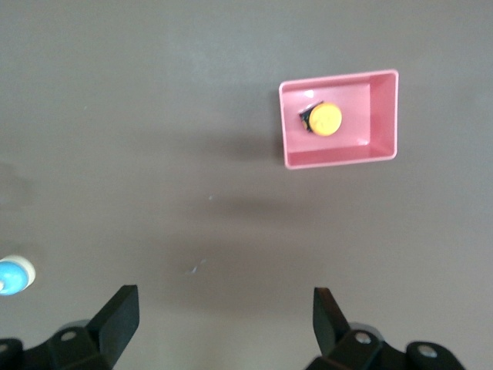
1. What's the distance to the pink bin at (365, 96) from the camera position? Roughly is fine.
43 cm
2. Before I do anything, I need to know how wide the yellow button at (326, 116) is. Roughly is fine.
4 cm
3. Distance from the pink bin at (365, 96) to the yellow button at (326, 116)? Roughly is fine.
11 cm
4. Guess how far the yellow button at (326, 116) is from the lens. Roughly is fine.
36 cm
